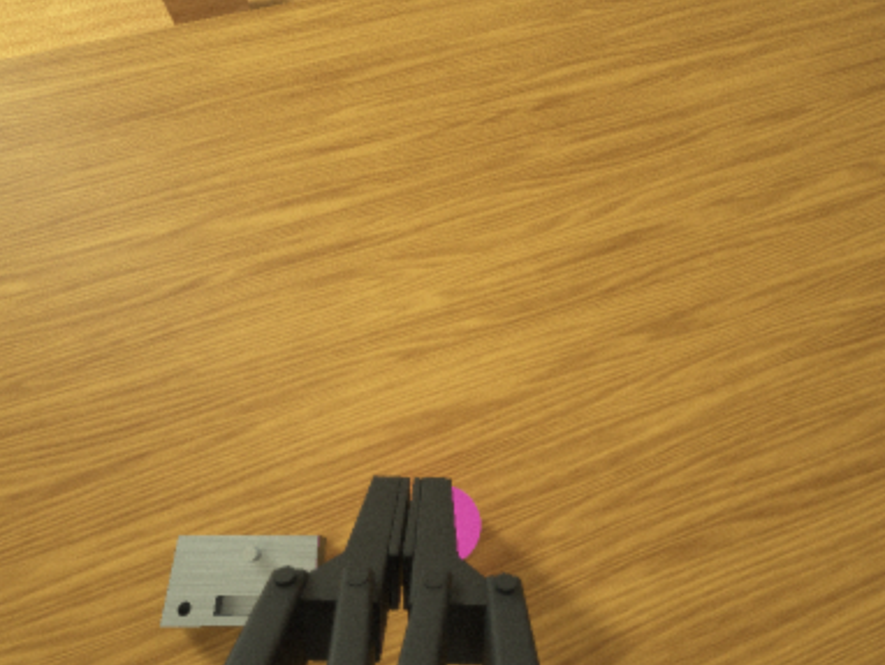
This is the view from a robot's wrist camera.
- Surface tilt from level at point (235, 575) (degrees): 0
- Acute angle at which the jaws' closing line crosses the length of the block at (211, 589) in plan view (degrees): 2
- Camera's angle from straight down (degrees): 27
